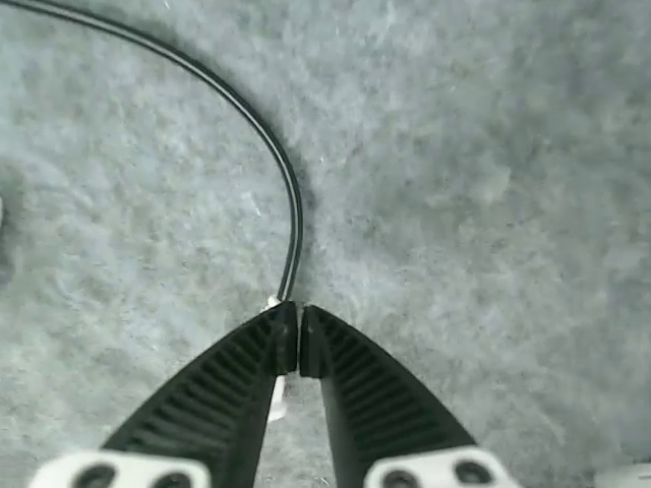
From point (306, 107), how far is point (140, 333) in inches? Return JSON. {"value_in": 3.9}
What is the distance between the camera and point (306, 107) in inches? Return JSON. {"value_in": 5.2}
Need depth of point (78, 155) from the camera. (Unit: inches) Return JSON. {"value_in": 5.5}
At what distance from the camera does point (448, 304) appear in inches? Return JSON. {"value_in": 6.2}
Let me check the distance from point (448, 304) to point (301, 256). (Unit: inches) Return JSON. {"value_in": 2.1}
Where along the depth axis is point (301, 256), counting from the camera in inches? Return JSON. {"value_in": 6.0}
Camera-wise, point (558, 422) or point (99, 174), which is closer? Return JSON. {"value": "point (99, 174)"}
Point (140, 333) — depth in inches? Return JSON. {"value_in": 6.5}
